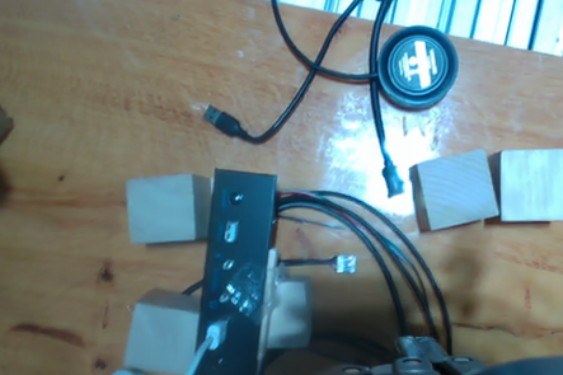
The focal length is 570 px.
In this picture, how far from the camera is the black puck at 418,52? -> Its depth is about 43.1 centimetres.
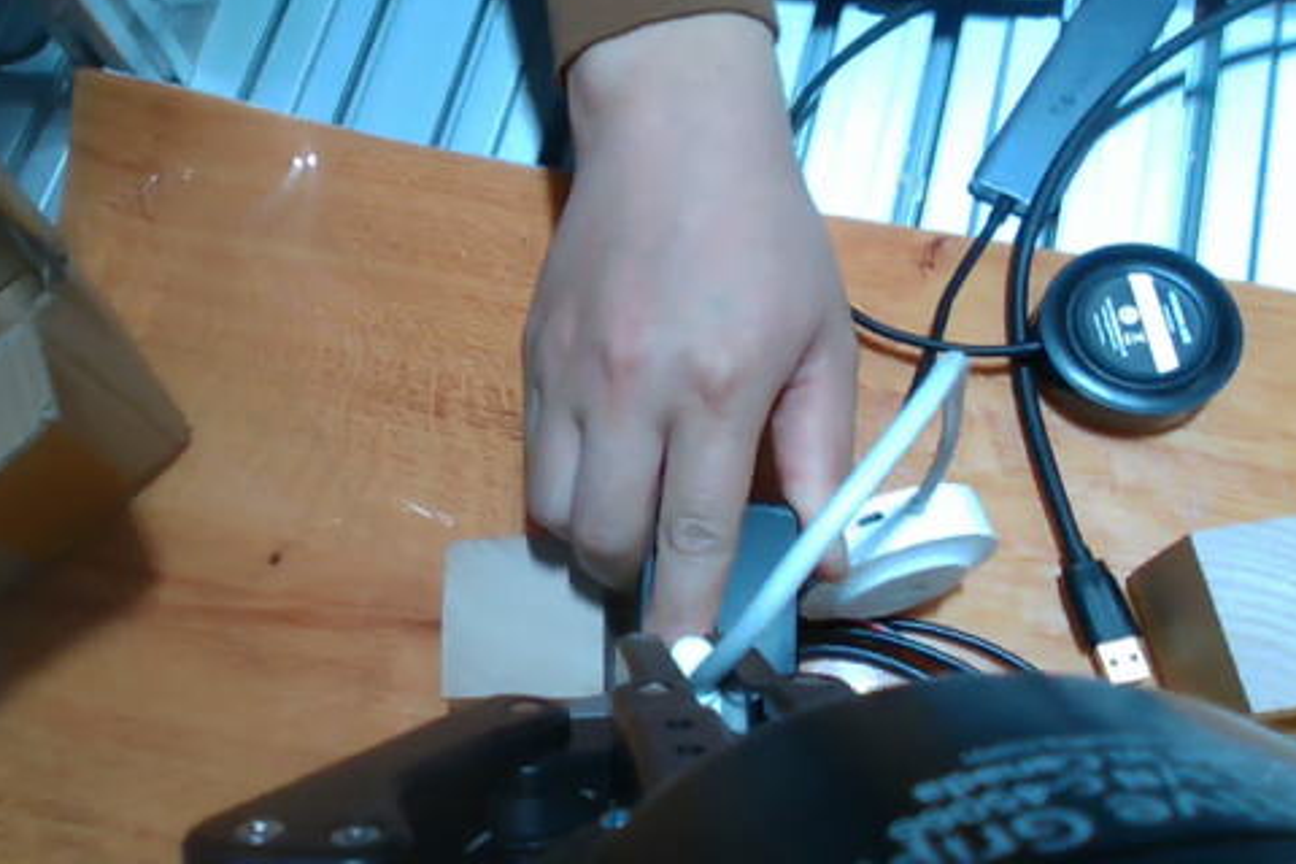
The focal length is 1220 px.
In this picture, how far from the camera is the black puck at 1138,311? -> Its depth is about 39.1 centimetres.
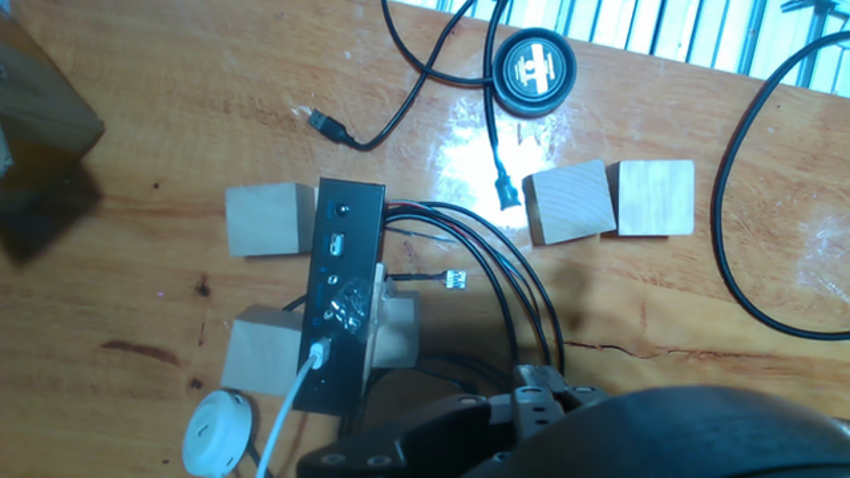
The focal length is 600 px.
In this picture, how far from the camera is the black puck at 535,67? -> Its depth is about 42.9 centimetres.
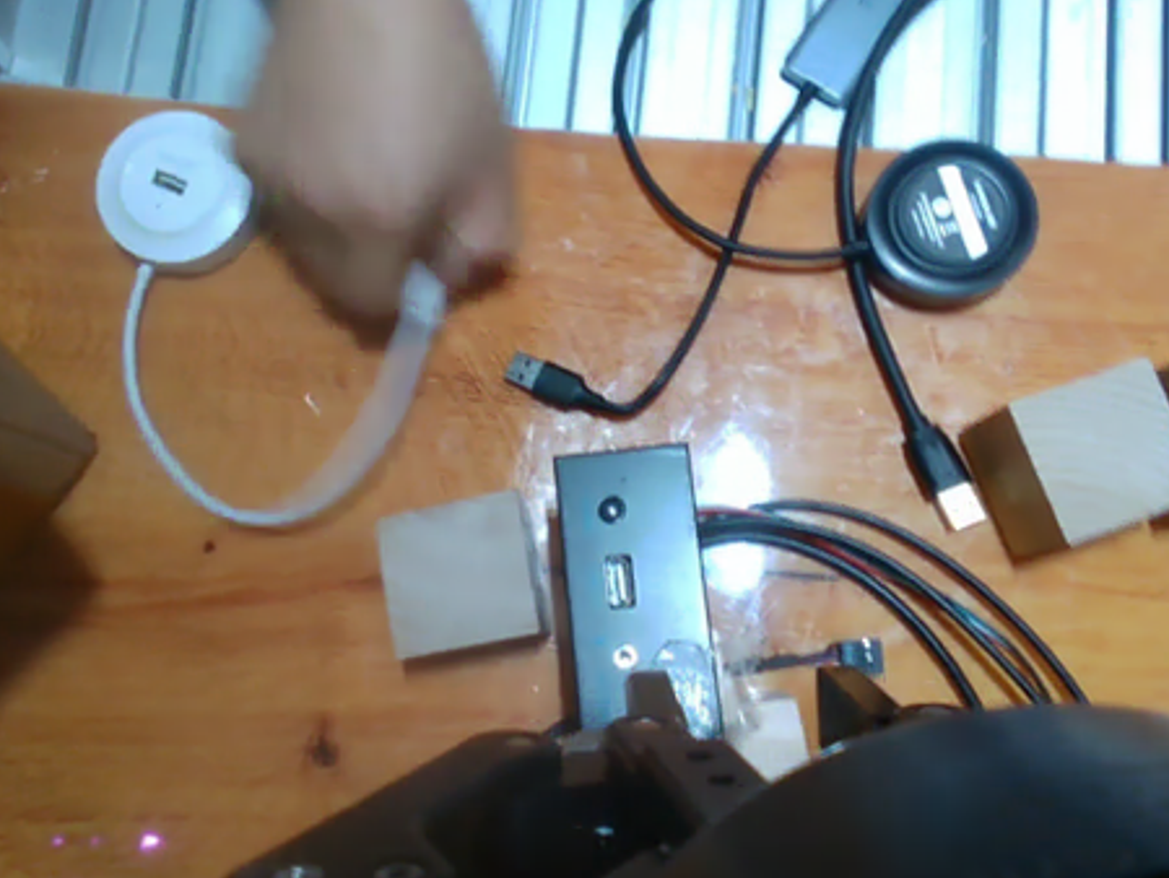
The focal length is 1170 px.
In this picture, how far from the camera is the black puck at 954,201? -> Its depth is about 42.3 centimetres.
